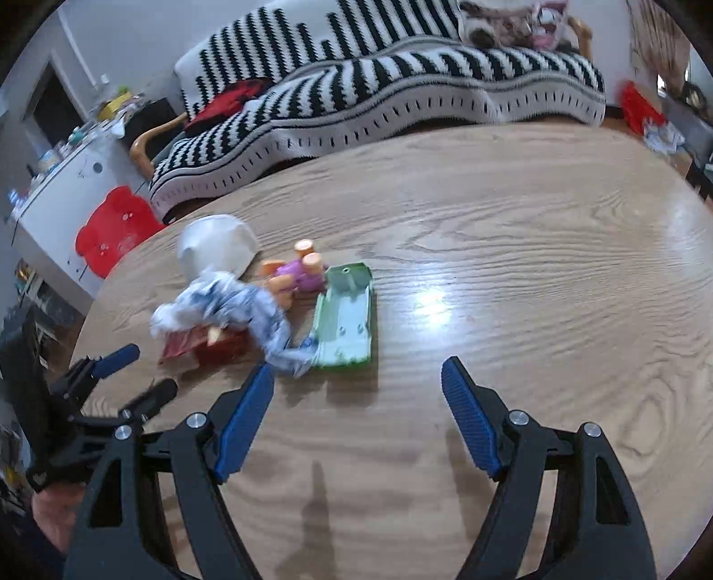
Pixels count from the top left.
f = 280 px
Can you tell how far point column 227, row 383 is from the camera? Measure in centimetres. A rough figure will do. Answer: I'd estimate 19 centimetres.
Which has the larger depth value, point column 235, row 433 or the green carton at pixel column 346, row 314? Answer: The green carton at pixel column 346, row 314 is the more distant one.
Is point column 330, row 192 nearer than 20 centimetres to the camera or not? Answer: No.
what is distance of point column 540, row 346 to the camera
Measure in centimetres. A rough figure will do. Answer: Depth: 14 centimetres.
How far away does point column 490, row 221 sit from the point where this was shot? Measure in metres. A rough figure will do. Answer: That's 0.21 metres.
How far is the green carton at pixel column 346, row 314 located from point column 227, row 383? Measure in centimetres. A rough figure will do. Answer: Approximately 11 centimetres.
